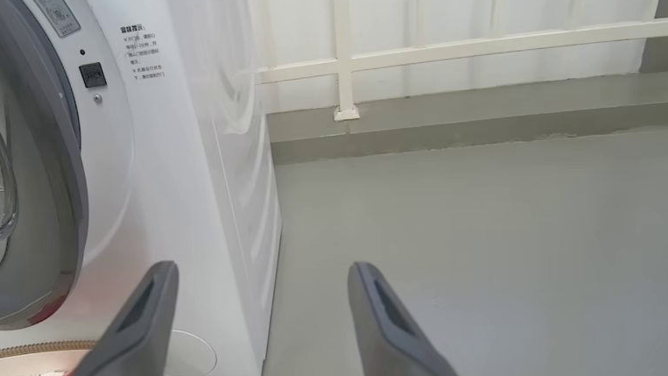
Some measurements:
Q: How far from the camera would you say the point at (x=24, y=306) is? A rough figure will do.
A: Close to 38 cm.
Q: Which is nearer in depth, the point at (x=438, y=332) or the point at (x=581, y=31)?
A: The point at (x=438, y=332) sits closer.
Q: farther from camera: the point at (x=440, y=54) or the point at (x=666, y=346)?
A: It would be the point at (x=440, y=54).
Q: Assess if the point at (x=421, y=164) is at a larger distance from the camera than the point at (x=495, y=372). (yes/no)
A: Yes
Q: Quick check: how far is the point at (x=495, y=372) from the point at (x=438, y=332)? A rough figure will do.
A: Somewhere around 9 cm.
